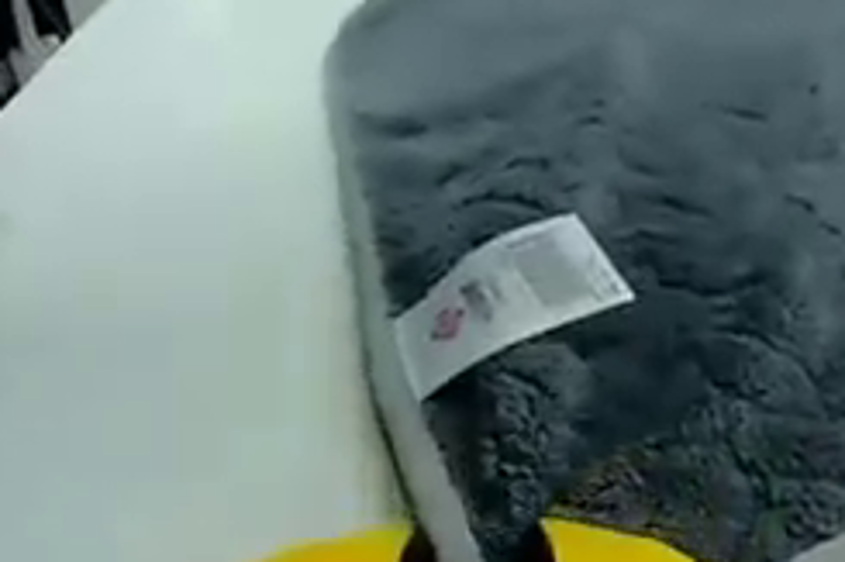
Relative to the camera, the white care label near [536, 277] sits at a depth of 176 millimeters.
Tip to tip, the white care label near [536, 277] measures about 55 millimeters.
